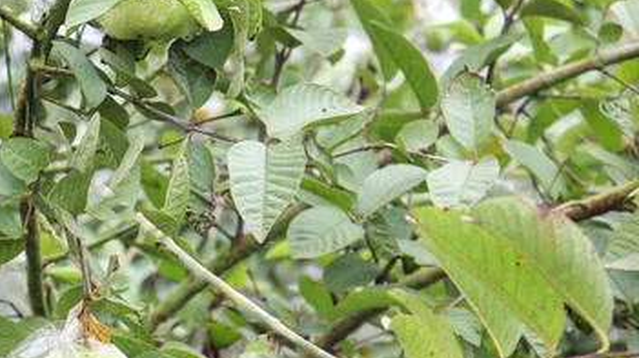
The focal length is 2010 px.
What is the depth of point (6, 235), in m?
1.427
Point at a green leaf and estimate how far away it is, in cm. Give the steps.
Location: (519, 268)
Endpoints: (415, 213), (610, 318)
Size in pixels = sqrt((610 - 415)**2 + (318 - 213)**2) = 221 px
True size ~ 12.9 cm
Distance from the camera = focal length * true size / size in pixels = 2010 * 12.9 / 221 = 117.3 cm
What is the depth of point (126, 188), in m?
1.393
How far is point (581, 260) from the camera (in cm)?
116.5
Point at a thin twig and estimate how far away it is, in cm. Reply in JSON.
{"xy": [268, 317], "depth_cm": 133.5}
